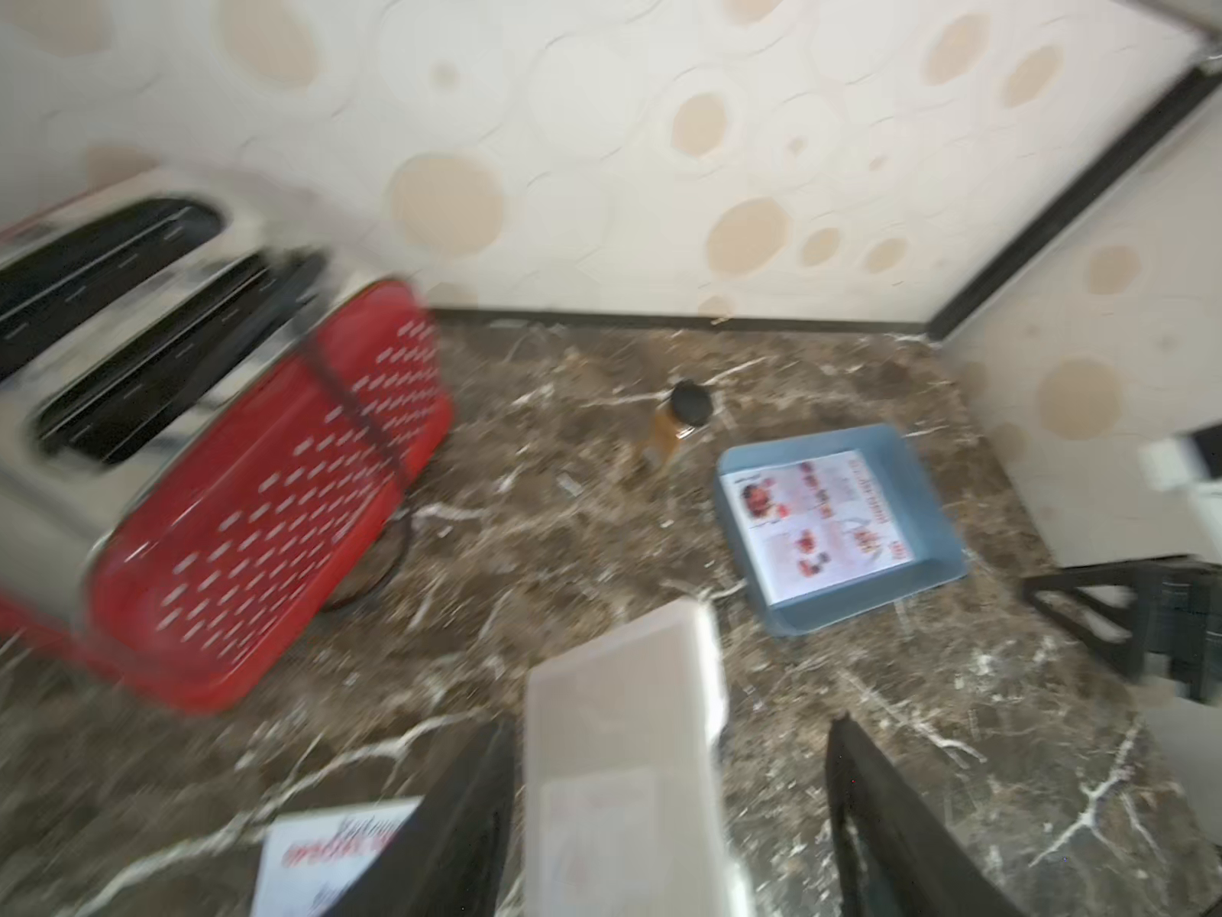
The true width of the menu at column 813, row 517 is 13.6 centimeters.
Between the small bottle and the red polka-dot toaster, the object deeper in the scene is the small bottle.
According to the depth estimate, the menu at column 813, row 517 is 57.6 centimeters from the camera.
